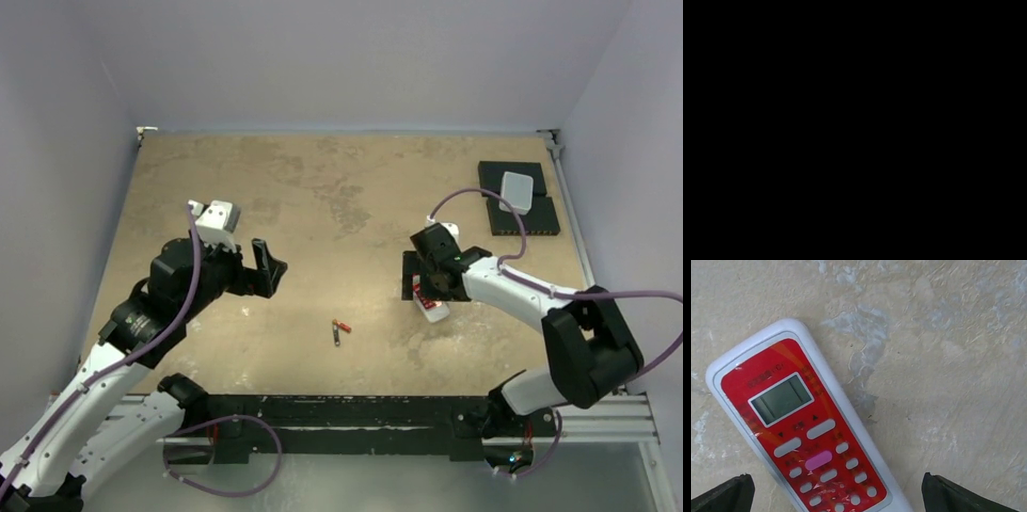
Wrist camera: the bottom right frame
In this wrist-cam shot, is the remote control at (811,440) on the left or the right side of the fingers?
left
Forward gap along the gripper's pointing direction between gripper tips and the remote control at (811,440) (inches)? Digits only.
0.6
